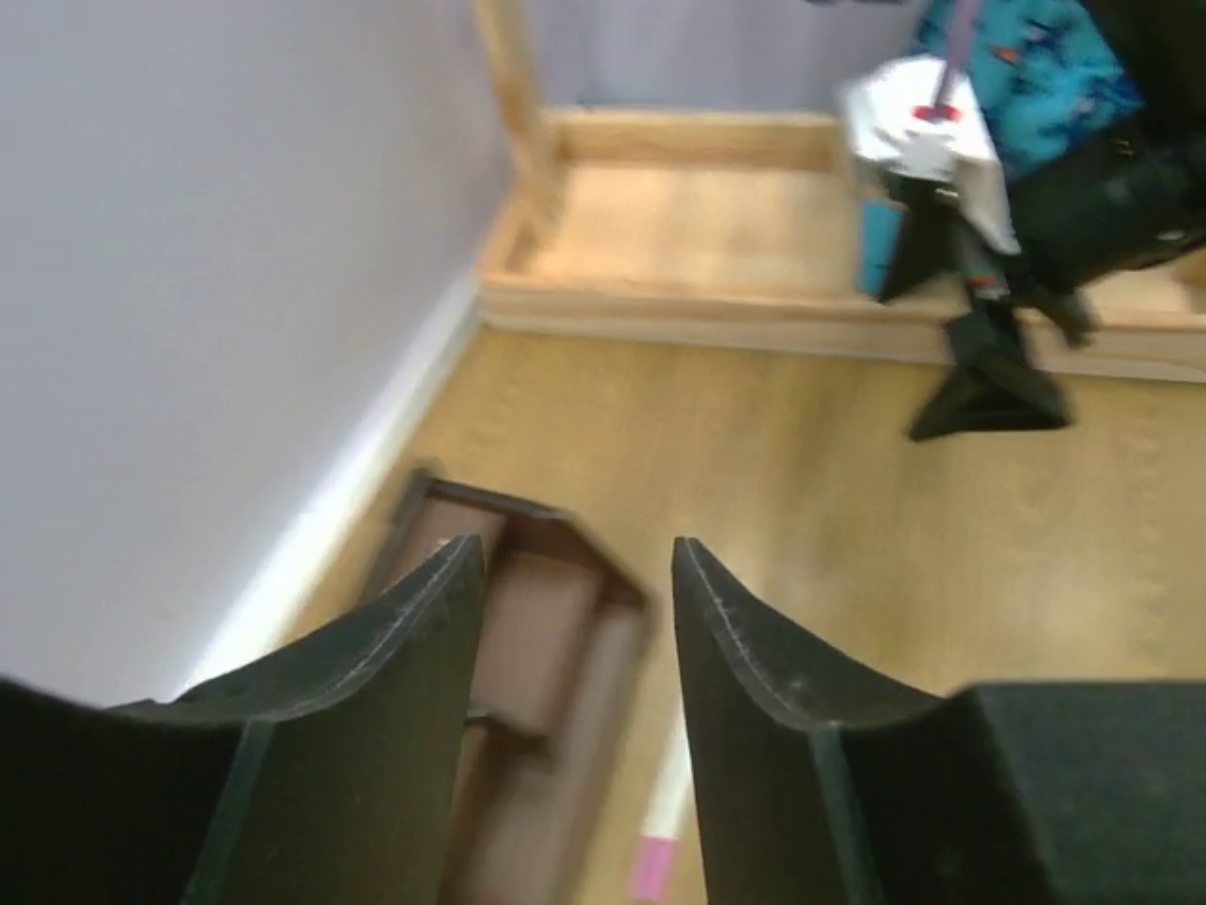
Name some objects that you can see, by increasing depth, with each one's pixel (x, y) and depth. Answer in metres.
- brown storage box: [564, 640], 0.380 m
- white pink marker: [669, 804], 0.406 m
- wooden shelf: [701, 229], 0.638 m

